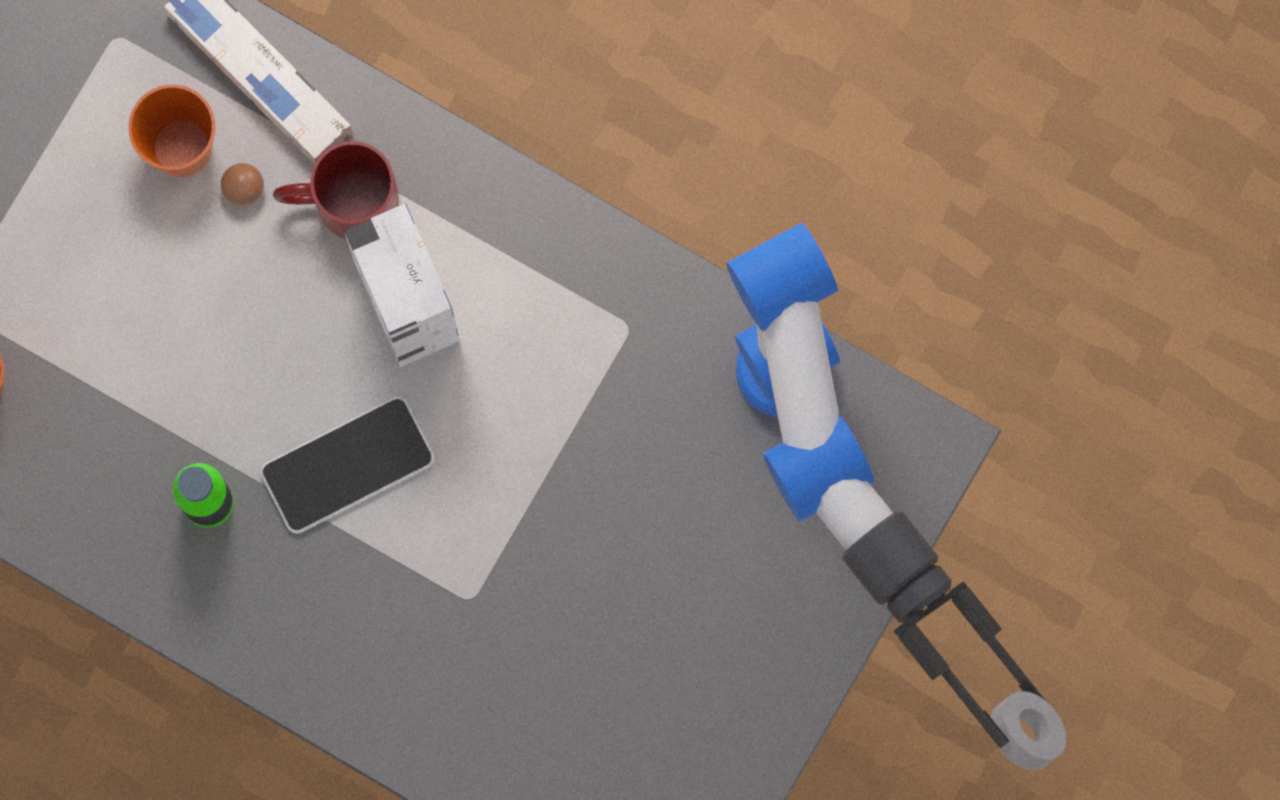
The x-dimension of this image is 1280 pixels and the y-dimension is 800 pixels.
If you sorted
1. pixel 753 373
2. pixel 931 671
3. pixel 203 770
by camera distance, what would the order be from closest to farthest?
1. pixel 931 671
2. pixel 753 373
3. pixel 203 770

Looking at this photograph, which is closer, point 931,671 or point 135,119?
point 931,671

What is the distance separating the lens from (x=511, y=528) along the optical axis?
4273 millimetres

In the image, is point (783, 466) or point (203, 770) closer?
point (783, 466)

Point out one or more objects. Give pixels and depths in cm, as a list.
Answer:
- ball (242,184): 428.1 cm

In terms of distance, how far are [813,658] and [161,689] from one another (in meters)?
0.91

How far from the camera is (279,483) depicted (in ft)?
14.01

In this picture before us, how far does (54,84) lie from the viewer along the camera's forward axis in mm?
4336

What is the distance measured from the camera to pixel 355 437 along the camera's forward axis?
14.034ft

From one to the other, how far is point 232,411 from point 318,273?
5.87 inches

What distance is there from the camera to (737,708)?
4249 millimetres

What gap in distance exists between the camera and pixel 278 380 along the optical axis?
4.29 metres

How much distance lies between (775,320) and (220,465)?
2.063 feet

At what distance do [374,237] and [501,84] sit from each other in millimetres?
881

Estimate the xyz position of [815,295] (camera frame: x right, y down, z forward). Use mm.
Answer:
(146, -87, 3914)

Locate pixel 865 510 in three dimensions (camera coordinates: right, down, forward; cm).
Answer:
(18.8, 9.2, 392.3)

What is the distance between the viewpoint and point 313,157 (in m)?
4.29

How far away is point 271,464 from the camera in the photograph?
4.27 m
